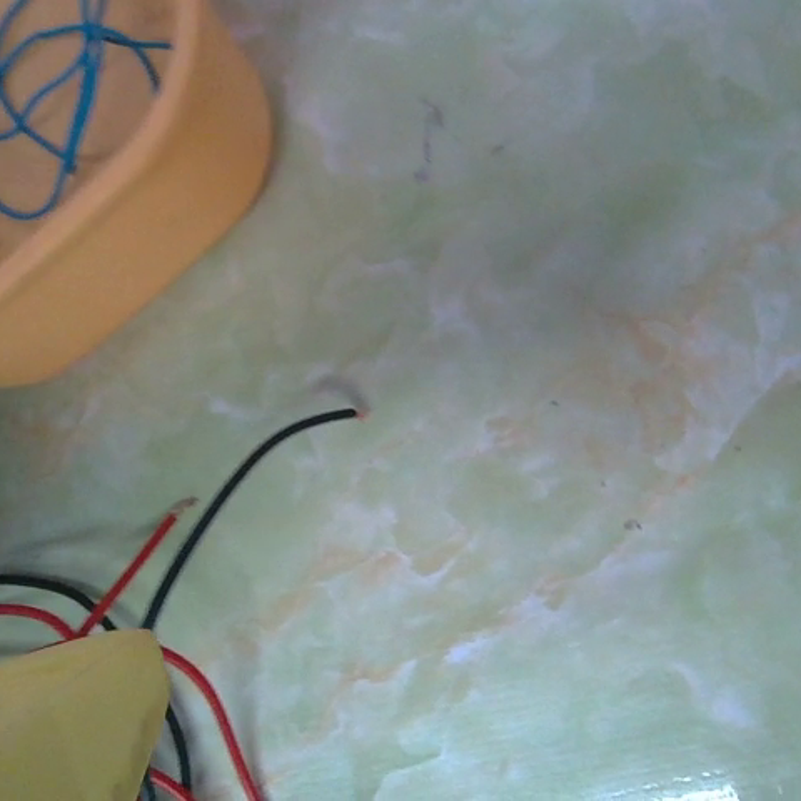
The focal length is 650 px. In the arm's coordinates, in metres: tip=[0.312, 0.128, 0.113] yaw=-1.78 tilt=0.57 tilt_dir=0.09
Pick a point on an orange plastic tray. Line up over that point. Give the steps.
Orange plastic tray: pixel (176, 157)
Spot straight below the gripper: (551, 562)
Gap right in the image: about -0.083 m
Gap up in the image: about 0.106 m
Image right, in the arm's axes = (cos(yaw), sin(yaw)) = (cos(-1.78), sin(-1.78)) = (-0.208, -0.978)
Image up, in the arm's axes = (-sin(yaw), cos(yaw)) = (0.978, -0.208)
Move = gap right * image right + gap up * image up = -0.083 * (-0.208, -0.978) + 0.106 * (0.978, -0.208) = (0.121, 0.059) m
Goal = tip + move = (0.312, 0.128) + (0.121, 0.059) = (0.433, 0.187) m
Length of the move = sqrt(0.121^2 + 0.059^2) = 0.135 m
Lined up before moving (within 0.02 m)? 0.135 >= 0.02, so no
